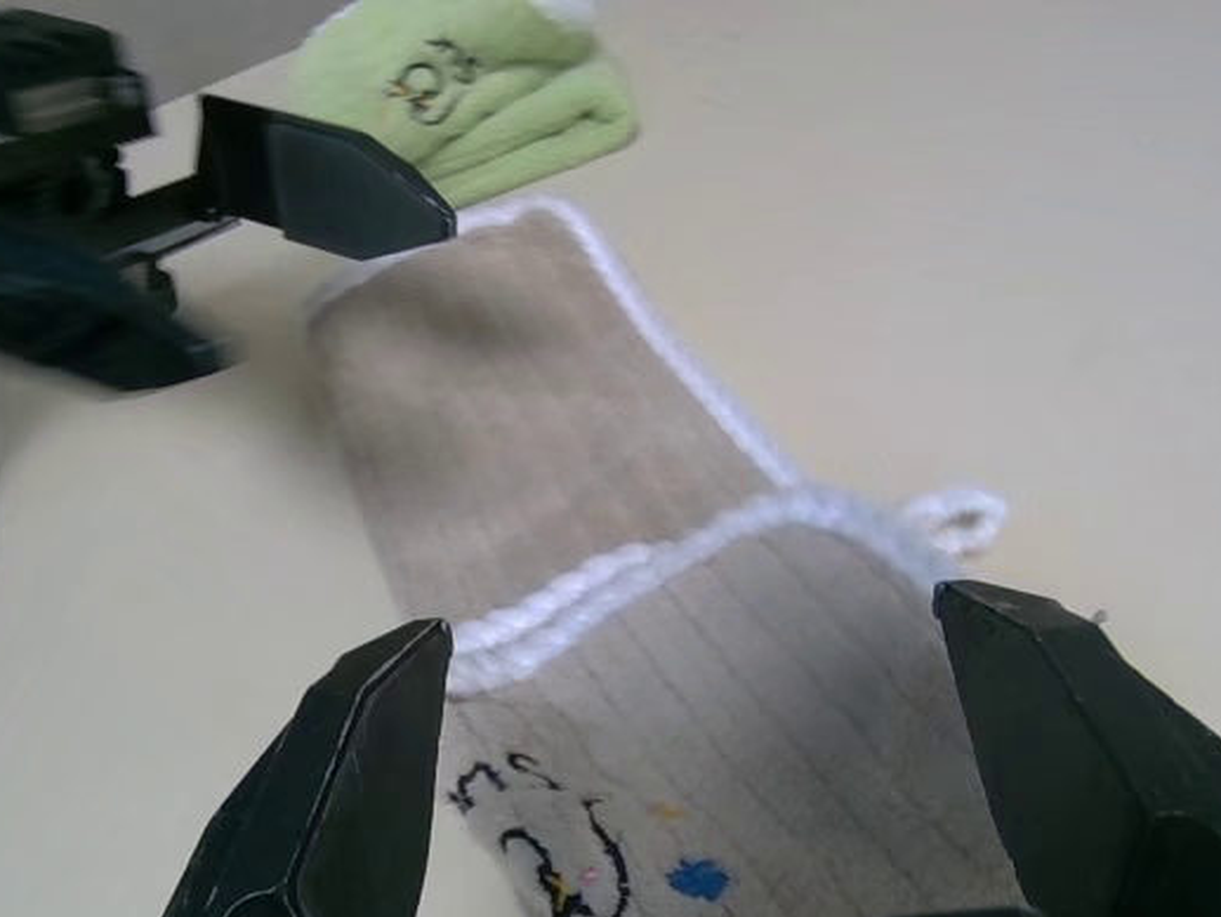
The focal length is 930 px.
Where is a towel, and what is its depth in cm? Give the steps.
Pixel: (498, 95)
Opposite edges: (293, 103), (630, 103)
Apparent size = 630 - 293 = 337 px
Real size: about 15.1 cm
Distance from the camera = focal length * real size / apparent size = 930 * 15.1 / 337 = 41.7 cm
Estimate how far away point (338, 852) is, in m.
0.087
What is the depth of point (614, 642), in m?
0.222
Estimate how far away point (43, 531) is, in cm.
28.5
